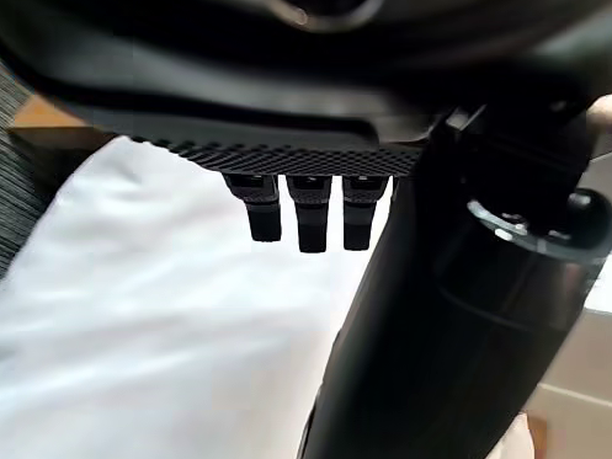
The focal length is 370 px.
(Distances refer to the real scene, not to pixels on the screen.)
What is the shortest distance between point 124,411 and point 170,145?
0.738 feet

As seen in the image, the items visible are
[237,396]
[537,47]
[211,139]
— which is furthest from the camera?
[237,396]

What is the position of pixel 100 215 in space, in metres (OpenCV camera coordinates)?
(-0.147, -0.009, 0.290)

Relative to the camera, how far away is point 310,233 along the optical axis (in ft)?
0.57

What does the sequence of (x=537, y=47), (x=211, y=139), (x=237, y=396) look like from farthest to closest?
(x=237, y=396) > (x=211, y=139) > (x=537, y=47)

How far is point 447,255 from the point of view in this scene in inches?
2.11

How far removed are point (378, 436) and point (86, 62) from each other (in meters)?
0.07

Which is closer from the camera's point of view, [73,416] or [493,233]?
[493,233]

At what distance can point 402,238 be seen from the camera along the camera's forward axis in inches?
2.35

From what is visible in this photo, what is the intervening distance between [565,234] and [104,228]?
0.30 m

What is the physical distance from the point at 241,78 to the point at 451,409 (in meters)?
0.06

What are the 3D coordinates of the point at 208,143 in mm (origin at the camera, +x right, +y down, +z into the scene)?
(-18, -16, 72)

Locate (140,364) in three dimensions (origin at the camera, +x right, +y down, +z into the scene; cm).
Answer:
(-10.4, 8.7, 24.8)

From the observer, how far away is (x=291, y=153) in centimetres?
7.9

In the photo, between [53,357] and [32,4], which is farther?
[53,357]

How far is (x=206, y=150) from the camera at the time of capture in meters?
0.08

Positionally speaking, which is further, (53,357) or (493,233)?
(53,357)

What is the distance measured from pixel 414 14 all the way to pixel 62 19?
0.134ft

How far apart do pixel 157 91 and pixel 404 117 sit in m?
0.04

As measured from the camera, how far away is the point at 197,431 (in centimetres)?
22.6

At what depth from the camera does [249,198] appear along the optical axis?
0.516ft

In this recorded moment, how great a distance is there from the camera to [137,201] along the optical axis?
28.6 cm

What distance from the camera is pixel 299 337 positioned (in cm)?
23.9
